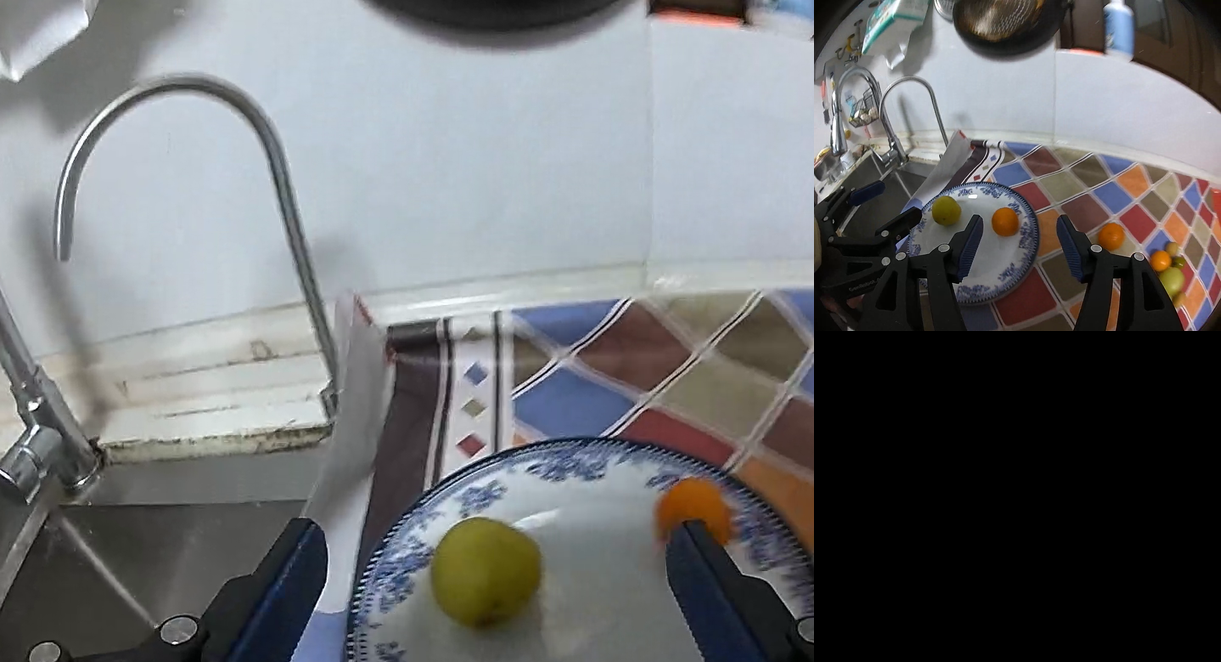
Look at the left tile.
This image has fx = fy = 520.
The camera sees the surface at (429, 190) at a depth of 35.1 cm.
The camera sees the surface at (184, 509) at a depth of 33.9 cm.
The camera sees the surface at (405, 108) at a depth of 32.4 cm.
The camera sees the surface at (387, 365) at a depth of 37.5 cm.
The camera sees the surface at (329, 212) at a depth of 36.3 cm.
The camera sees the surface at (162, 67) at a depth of 31.3 cm.
